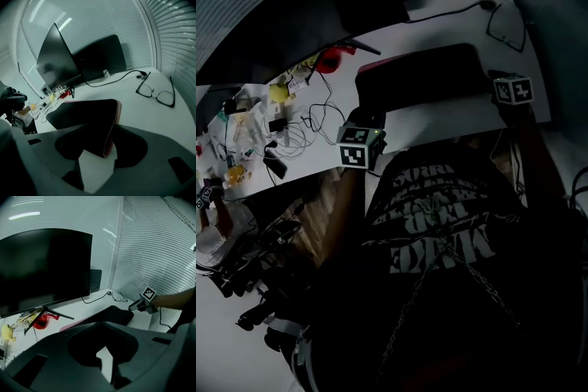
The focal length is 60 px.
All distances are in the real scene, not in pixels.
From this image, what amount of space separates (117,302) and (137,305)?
0.24 meters

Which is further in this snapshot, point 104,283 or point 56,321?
point 104,283

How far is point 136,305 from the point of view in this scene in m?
0.31

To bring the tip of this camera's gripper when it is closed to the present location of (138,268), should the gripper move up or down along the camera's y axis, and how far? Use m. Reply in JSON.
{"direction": "up", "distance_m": 0.310}

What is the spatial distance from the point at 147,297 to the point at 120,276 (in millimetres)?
480

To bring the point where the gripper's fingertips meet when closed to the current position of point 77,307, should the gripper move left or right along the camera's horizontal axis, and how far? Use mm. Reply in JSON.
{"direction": "left", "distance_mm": 169}

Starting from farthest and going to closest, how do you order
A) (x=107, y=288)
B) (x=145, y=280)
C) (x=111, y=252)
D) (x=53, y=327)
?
(x=107, y=288)
(x=111, y=252)
(x=145, y=280)
(x=53, y=327)

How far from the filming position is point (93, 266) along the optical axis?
530 mm

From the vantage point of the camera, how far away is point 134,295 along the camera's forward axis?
58.5 centimetres

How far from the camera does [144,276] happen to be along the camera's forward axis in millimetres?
461

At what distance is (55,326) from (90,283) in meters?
0.44

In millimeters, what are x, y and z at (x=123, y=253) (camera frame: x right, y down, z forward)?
(296, -479, 557)

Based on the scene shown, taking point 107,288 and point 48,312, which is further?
point 107,288

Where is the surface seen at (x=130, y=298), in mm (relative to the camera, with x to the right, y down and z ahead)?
(388, 53, 628)

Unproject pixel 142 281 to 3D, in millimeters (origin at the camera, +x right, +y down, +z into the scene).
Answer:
(454, -126, 487)

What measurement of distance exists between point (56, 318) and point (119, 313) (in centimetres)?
42.6

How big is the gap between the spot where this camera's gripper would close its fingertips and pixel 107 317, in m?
0.27

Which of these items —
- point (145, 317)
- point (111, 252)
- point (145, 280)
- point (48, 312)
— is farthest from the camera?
point (111, 252)

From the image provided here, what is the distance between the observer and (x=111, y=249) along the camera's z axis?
1.847ft

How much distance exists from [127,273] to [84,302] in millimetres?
557

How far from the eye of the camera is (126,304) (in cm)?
52.7

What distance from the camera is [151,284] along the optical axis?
43.1 cm

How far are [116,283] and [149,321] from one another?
56.3cm

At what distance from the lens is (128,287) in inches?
24.47

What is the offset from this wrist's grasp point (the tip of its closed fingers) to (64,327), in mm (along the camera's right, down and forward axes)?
(-198, 134, 156)

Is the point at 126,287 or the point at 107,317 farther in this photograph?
the point at 126,287

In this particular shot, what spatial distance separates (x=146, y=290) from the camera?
10.13 inches
